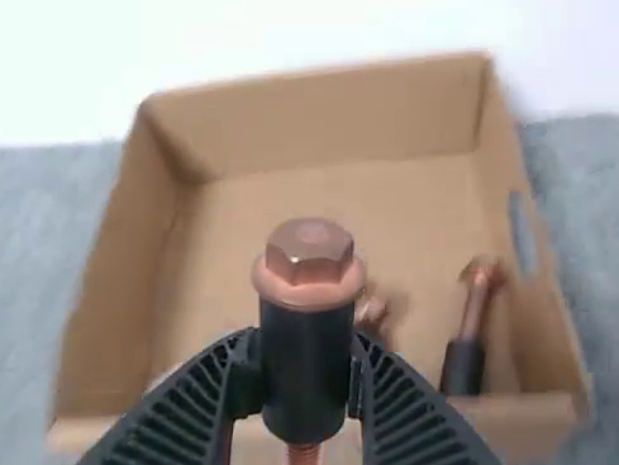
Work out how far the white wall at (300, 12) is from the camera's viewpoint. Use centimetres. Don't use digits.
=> Thirty-three centimetres.
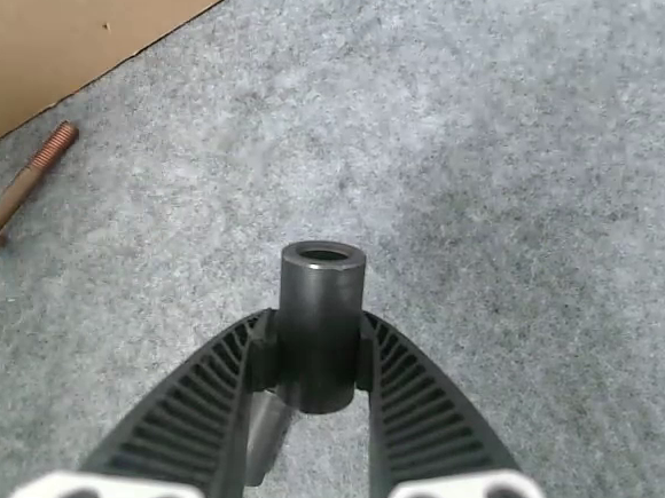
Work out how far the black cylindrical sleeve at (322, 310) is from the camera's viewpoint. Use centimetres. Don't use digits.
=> Twelve centimetres.
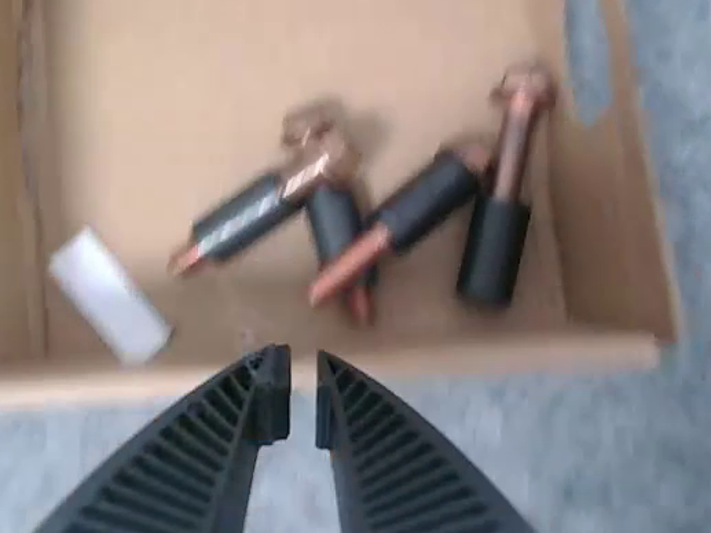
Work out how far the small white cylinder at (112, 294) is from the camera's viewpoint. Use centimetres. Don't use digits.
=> Twenty-two centimetres.
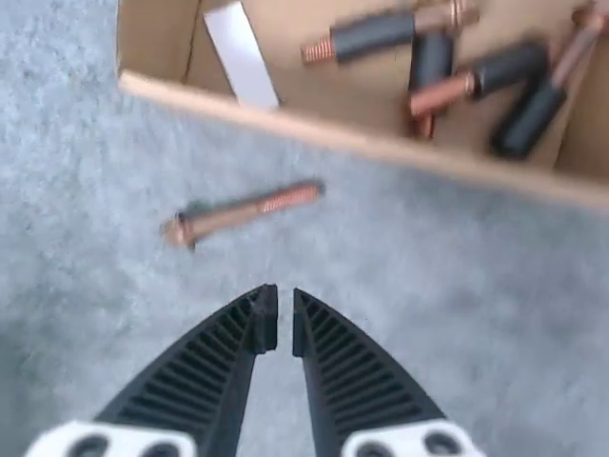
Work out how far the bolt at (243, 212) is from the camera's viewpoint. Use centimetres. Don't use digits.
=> Twenty centimetres.
